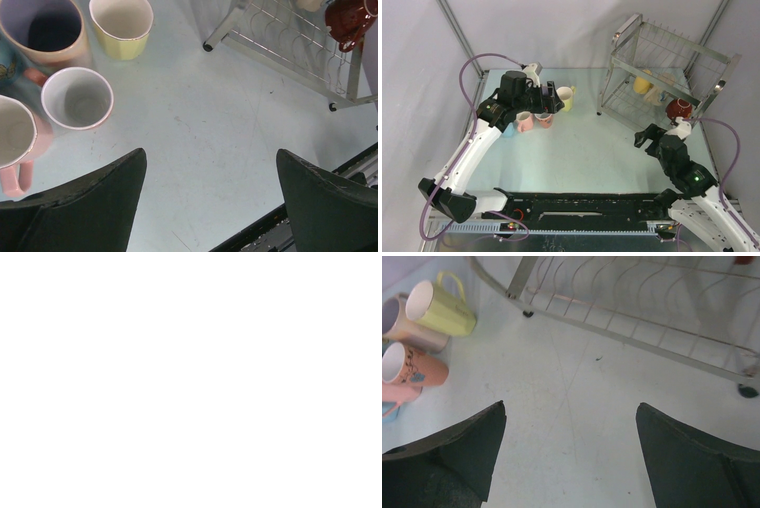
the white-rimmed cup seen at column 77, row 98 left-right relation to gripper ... left
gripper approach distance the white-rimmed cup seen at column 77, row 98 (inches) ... 7.4
